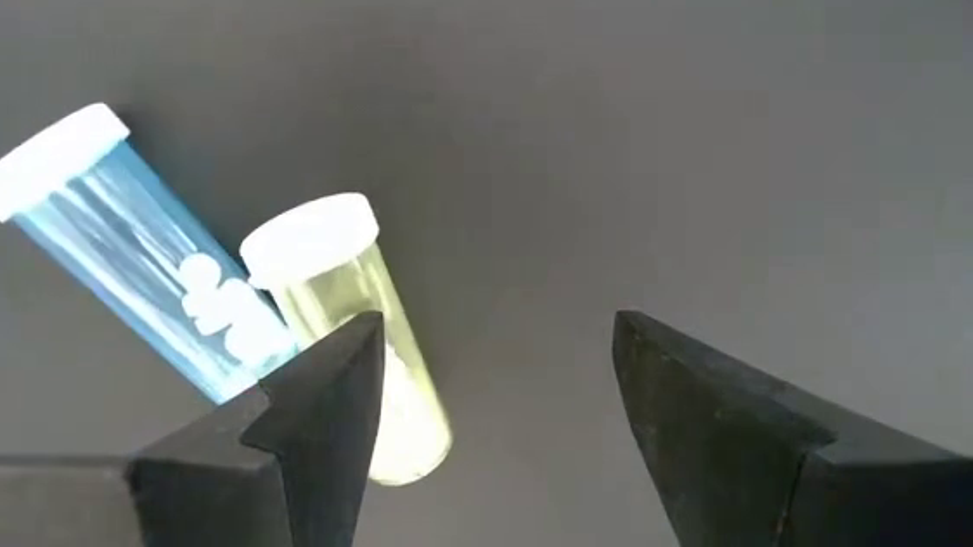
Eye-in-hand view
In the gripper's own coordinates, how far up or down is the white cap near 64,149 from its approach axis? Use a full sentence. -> In the gripper's frame, the vertical correction needed to align with the white cap near 64,149 is 0.036 meters up.
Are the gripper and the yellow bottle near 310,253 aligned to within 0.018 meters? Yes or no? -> No.
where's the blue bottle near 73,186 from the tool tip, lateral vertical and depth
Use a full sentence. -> Expressed in the hand's own frame, the displacement to the blue bottle near 73,186 is 0.080 meters to the left, 0.029 meters up and 0.007 meters forward.
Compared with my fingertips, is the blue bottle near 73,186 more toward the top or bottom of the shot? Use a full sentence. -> The blue bottle near 73,186 is nearer the top of the shot than the fingertips.
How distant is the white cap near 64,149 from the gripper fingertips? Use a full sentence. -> Distance from the claw tips to the white cap near 64,149 is estimated at 0.089 meters.
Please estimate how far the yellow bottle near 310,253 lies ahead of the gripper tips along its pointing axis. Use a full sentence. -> In the gripper's forward direction, the gap from the tips to the yellow bottle near 310,253 measures 0.010 meters.
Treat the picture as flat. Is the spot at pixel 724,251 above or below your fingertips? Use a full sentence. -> In the picture, the spot at pixel 724,251 is above the fingertips.
